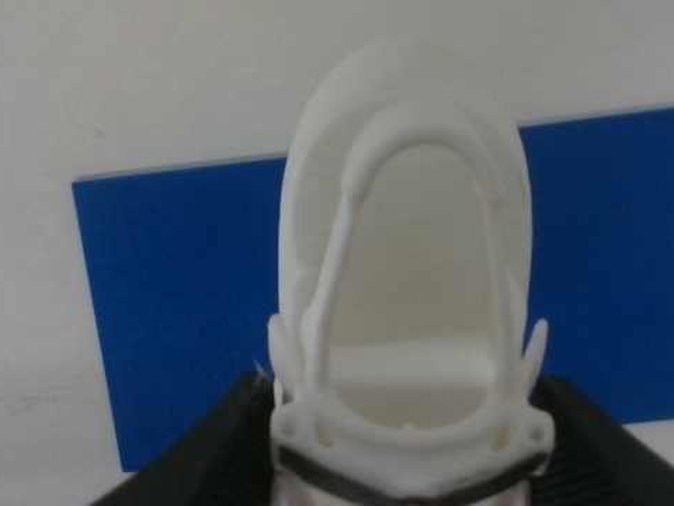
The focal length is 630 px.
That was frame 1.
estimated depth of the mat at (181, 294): 20.8 cm
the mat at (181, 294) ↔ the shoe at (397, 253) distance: 9.3 cm
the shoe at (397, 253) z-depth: 14.2 cm
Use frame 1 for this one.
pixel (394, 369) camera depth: 13.5 cm
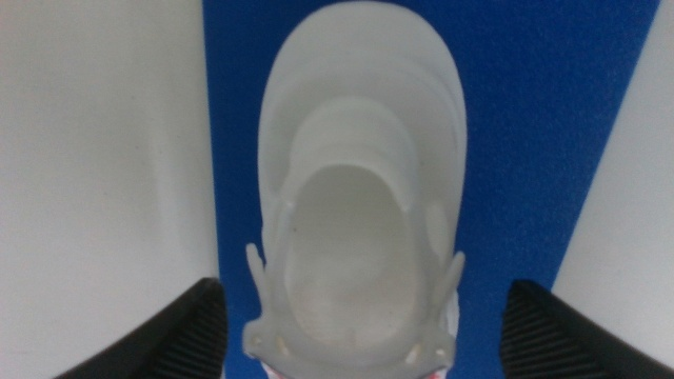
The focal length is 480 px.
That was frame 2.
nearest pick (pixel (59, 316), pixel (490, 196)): pixel (490, 196)
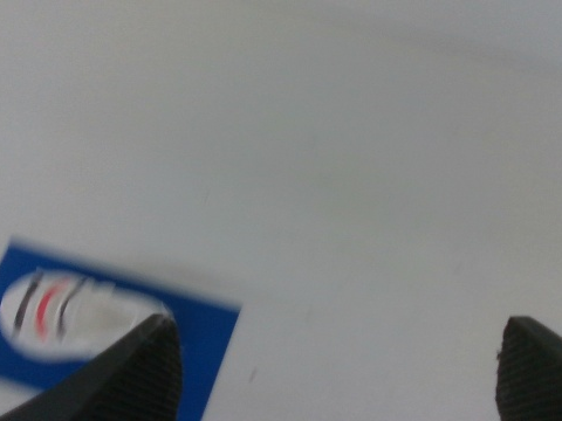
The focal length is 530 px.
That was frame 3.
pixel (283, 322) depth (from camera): 43.6 cm
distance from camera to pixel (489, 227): 46.9 cm
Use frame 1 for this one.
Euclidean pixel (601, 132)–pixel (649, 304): 5.7 cm
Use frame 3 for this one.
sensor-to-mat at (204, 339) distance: 42.9 cm
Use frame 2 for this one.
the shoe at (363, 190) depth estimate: 13.8 cm
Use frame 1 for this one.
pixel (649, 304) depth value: 20.2 cm
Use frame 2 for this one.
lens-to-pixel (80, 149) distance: 15.2 cm
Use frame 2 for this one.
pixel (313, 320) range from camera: 15.9 cm
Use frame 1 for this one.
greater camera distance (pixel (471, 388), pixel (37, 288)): pixel (37, 288)
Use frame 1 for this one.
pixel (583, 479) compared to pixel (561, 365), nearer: pixel (583, 479)
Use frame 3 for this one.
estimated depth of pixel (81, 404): 7.9 cm
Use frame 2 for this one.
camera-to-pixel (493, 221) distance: 15.3 cm
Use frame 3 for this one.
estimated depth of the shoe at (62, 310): 40.5 cm
